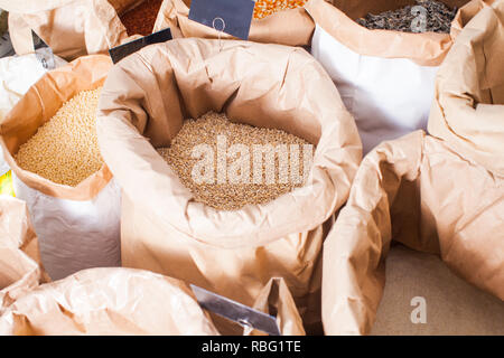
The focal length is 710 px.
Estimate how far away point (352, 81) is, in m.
1.13
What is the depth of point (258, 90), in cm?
111.7
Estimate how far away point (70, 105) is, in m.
1.17
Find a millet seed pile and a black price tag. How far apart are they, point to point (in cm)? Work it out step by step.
Millet seed pile: at (233, 137), depth ~ 114.5 cm
Black price tag: at (139, 45), depth ~ 112.6 cm
Gap across the image ~ 20.9 cm
Depth gap = 114.5 - 112.6 = 1.9 cm
Distance = sqrt(gap across the image**2 + depth gap**2) = sqrt(20.9**2 + 1.9**2) = 21.0 cm
